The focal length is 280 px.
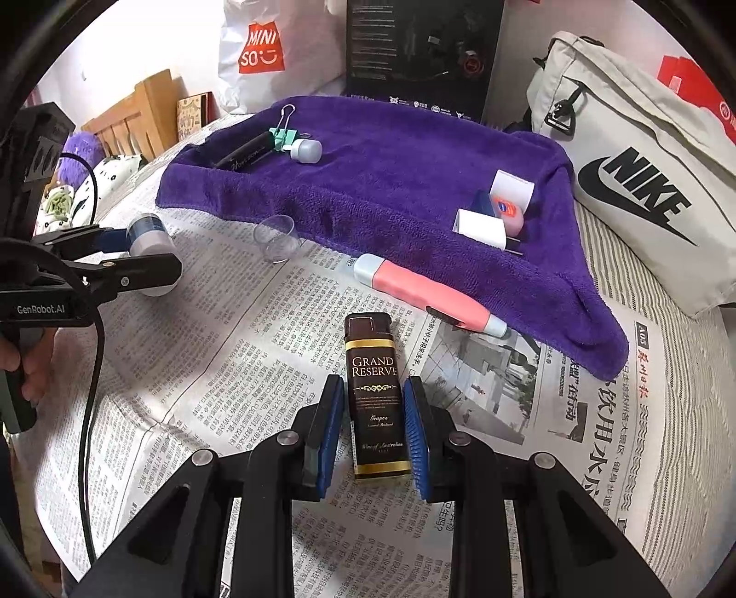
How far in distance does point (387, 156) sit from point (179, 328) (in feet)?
0.740

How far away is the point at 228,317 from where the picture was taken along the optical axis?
5.73 inches

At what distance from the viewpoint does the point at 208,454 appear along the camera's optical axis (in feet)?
0.214

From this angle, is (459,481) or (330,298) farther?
(330,298)

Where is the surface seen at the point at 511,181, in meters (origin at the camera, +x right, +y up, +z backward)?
(0.104, 0.100, -0.180)

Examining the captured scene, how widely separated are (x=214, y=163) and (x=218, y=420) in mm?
242

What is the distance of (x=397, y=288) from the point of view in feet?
0.487

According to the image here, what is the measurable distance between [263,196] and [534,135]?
0.276 meters

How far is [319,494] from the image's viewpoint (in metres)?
0.065

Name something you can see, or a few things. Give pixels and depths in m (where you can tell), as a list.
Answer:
- small clear plastic cup (277, 238)
- dark brown lighter (374, 391): 0.117 m
- pink tin (508, 212): 0.168 m
- purple towel (391, 183): 0.211 m

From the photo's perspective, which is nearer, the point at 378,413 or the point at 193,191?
the point at 378,413

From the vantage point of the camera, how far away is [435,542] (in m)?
0.086

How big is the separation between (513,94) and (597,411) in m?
0.446

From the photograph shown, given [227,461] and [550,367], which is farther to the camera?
[550,367]

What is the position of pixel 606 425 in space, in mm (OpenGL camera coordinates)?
(131, -63, -110)

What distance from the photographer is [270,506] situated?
52 mm

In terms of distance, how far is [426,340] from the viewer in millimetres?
142

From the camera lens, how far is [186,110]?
523mm
